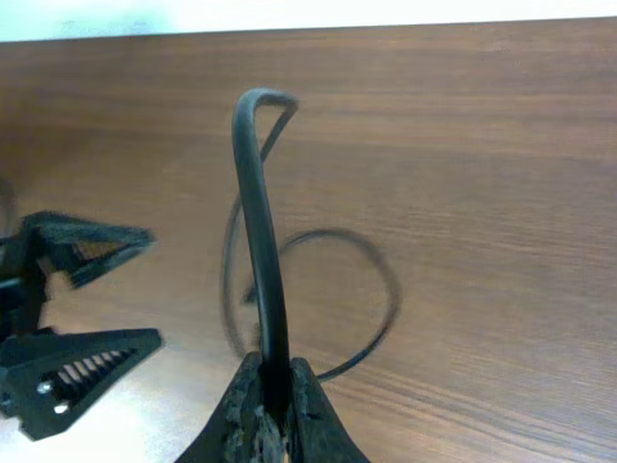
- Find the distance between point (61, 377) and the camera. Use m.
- I'd estimate 0.220 meters.
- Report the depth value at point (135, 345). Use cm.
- Somewhere near 23.0 centimeters.
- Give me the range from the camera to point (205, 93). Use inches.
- 21.9 inches, roughly.
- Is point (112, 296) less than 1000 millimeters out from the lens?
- yes
